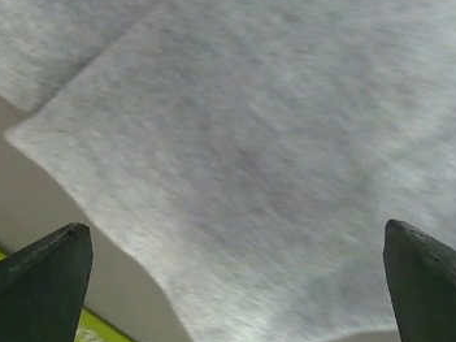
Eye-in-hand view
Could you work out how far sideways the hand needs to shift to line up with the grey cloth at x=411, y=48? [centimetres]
Right: 4.8 centimetres
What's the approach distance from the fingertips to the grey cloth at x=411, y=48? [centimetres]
3.3 centimetres
